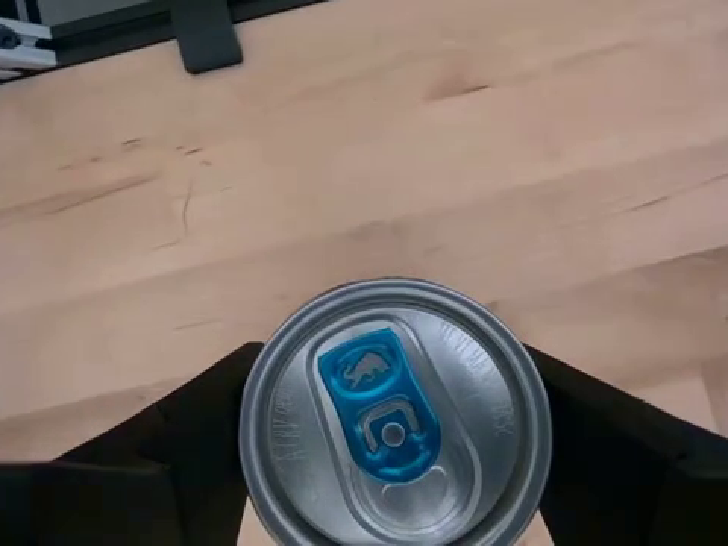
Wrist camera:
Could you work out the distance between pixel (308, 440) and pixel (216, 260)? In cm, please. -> 15.3 cm
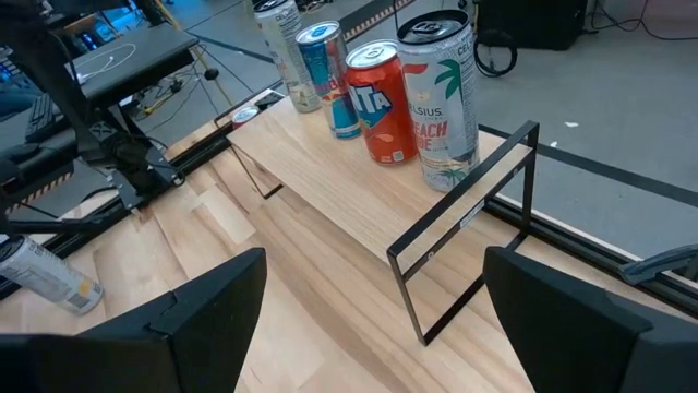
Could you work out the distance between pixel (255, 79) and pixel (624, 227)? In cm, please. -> 292.6 cm
